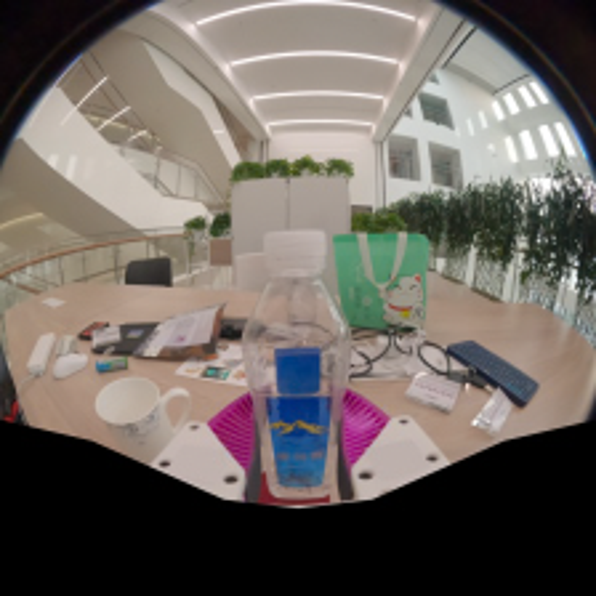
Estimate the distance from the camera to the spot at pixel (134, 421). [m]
0.15 meters
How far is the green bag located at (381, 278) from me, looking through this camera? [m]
0.56 meters
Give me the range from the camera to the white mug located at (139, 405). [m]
0.20 meters
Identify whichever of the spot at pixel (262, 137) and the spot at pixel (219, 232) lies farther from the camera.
the spot at pixel (262, 137)
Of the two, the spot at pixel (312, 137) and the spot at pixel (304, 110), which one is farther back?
the spot at pixel (312, 137)
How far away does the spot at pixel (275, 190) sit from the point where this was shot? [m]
2.79 meters
